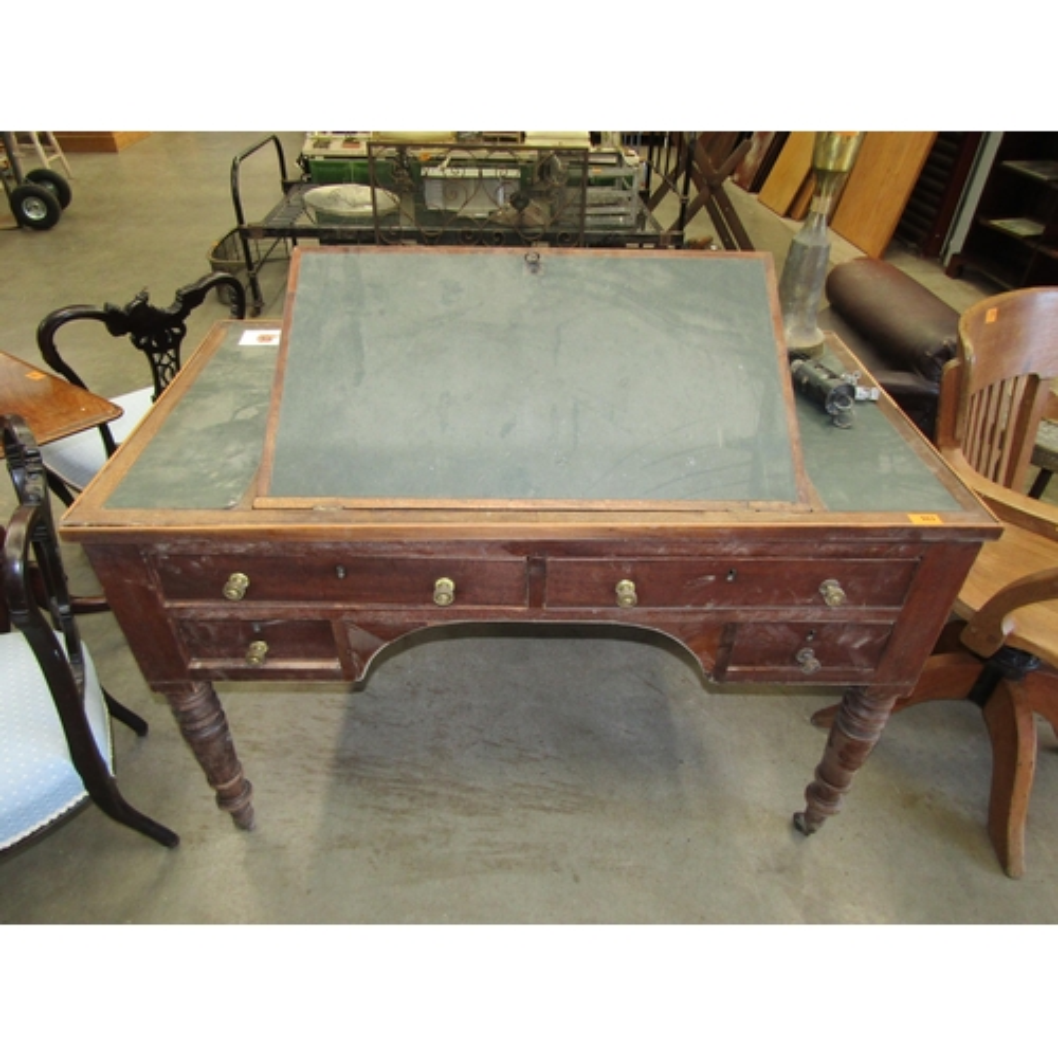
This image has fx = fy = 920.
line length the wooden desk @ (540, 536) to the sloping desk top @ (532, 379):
22 cm.
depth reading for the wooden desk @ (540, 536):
118 cm.
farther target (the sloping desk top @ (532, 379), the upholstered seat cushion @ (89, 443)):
The upholstered seat cushion.
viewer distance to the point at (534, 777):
168 cm.
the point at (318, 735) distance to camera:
176 cm.
